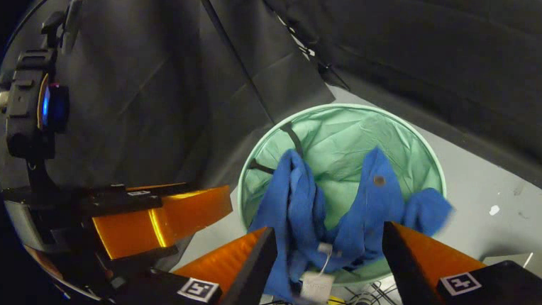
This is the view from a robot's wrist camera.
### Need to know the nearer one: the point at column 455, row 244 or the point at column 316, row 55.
That's the point at column 455, row 244.

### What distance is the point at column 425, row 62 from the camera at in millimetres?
I'd say 567mm.

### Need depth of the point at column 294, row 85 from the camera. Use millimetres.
The camera is 1051mm from the point at column 294, row 85.

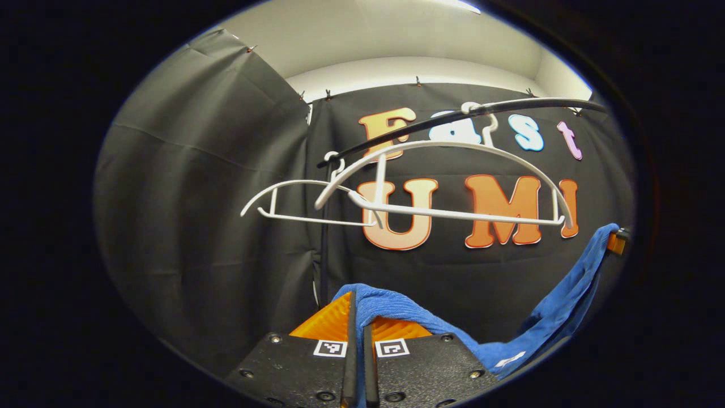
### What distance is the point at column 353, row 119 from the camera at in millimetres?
I'd say 832mm.

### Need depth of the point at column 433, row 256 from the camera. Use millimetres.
The camera is 652mm from the point at column 433, row 256.

